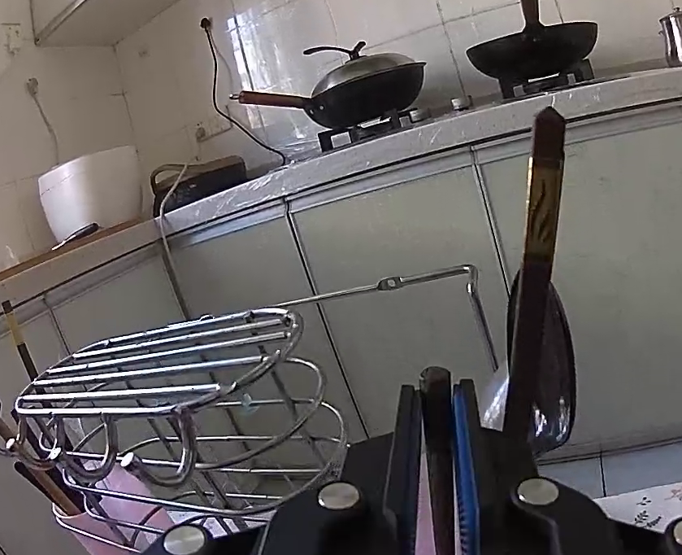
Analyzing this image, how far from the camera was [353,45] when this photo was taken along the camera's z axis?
140.1 centimetres

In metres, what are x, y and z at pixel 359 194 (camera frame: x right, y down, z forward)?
(0.034, -0.156, 0.945)

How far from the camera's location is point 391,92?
1122mm

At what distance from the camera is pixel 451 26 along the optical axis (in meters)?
1.27

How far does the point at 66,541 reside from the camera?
2.456 ft

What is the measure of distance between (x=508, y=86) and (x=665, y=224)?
0.47 metres

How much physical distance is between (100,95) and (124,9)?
1.165ft

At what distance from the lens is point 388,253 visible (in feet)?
3.15

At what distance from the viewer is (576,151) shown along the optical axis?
76.3 centimetres

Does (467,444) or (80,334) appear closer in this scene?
(467,444)

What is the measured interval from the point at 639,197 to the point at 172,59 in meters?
1.61

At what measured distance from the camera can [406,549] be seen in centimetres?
7.1

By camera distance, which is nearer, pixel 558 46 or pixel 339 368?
pixel 558 46

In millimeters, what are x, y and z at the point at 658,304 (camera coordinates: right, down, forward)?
(575, 52, 785)

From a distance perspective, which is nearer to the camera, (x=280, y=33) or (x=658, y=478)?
(x=658, y=478)

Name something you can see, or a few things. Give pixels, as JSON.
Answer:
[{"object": "gold band", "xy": [543, 206]}, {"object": "dark ladle", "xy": [552, 364]}]

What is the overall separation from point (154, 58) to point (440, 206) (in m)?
1.39

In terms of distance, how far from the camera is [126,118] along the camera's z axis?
5.904 feet
